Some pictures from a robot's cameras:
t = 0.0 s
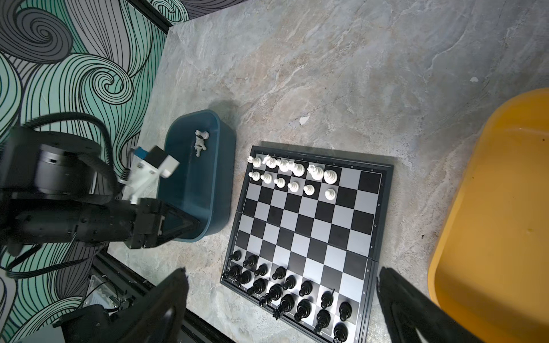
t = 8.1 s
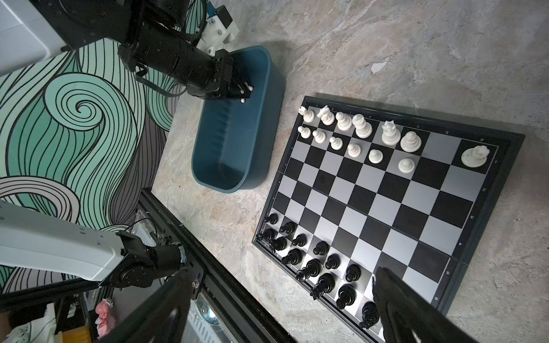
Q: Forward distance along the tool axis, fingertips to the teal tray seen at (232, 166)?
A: 312 mm in the pointing direction.
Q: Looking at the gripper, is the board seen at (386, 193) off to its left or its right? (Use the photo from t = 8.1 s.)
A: Right, no doubt.
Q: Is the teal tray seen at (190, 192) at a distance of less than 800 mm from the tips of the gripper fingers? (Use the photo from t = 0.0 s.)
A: yes
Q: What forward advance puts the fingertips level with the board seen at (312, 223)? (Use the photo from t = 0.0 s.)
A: Around 173 mm to go.
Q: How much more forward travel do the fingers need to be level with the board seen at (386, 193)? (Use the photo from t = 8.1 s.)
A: 131 mm ahead.
